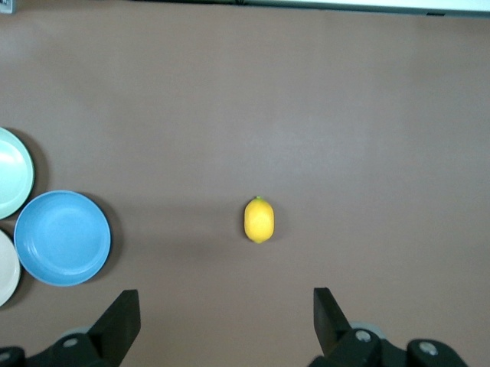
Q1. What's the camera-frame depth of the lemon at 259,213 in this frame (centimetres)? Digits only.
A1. 56.2

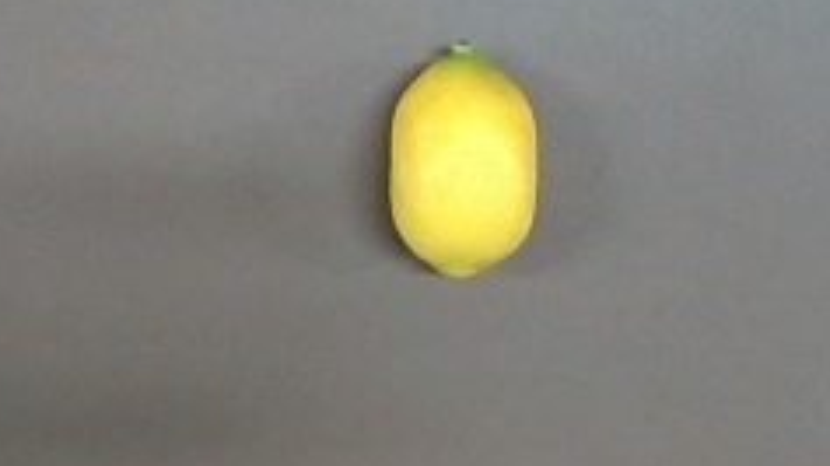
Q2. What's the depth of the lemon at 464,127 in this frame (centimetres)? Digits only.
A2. 51.4

